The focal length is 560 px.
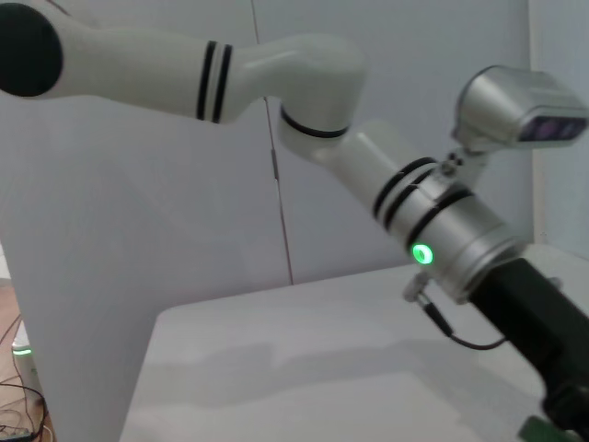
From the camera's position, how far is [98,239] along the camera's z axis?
74.4 centimetres

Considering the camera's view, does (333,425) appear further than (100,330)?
No

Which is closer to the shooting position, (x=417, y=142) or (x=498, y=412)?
(x=498, y=412)

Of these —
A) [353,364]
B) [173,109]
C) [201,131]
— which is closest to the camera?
[173,109]

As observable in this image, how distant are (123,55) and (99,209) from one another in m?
0.404

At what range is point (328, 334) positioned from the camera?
0.630m

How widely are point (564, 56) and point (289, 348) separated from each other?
20.50 inches

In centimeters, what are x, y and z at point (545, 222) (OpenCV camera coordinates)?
(36.7, 0.0, 84.5)

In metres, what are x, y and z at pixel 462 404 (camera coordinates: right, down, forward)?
(0.139, 0.157, 0.485)

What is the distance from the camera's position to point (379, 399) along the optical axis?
50.3 cm

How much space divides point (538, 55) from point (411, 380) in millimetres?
513

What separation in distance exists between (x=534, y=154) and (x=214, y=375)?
0.561 metres

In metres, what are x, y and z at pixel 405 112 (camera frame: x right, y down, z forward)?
(0.146, -0.153, 0.781)

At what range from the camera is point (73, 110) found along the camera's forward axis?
70.0 cm

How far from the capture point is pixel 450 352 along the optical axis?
570 mm

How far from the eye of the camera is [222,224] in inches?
30.25

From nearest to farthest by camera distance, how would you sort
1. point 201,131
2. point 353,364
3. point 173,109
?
point 173,109, point 353,364, point 201,131

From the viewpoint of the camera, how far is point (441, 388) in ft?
1.675

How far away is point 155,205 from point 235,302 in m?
0.168

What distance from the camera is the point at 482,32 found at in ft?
2.529

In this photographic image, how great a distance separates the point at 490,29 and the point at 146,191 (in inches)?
20.32

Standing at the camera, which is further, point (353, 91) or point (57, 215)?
point (57, 215)

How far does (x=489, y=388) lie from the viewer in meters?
0.505
